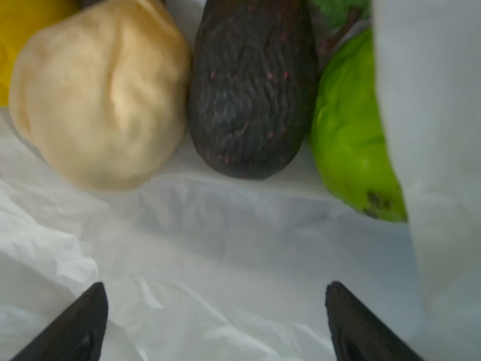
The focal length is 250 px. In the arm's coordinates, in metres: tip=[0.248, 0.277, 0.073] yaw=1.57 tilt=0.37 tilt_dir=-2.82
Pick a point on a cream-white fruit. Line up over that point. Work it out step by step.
Cream-white fruit: pixel (100, 78)
Going straight down, the gripper lands at: (231, 232)
Gap right in the image ≈ -0.048 m
Gap up in the image ≈ 0.079 m
Image right, in the arm's axes = (cos(yaw), sin(yaw)) = (cos(1.57), sin(1.57)) = (0.001, 1.000)
Image up, in the arm's axes = (-sin(yaw), cos(yaw)) = (-1.000, 0.001)
Move = gap right * image right + gap up * image up = -0.048 * (0.001, 1.000) + 0.079 * (-1.000, 0.001) = (-0.079, -0.048) m
New position = tip + move = (0.248, 0.277) + (-0.079, -0.048) = (0.169, 0.229) m
Distance to move = sqrt((-0.079)^2 + (-0.048)^2) = 0.092 m
Already lined up (within 0.02 m)? 0.092 >= 0.02, so no
